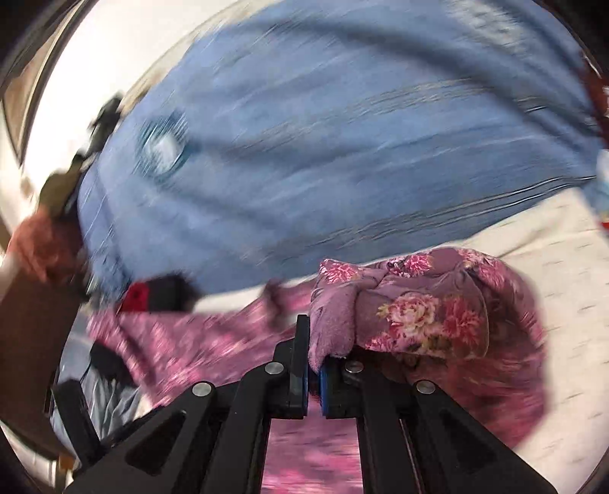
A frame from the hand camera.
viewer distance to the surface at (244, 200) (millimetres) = 287
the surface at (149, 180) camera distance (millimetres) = 308
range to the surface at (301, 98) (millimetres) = 215
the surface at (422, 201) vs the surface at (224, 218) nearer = surface at (422, 201)
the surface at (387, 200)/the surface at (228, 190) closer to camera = surface at (387, 200)
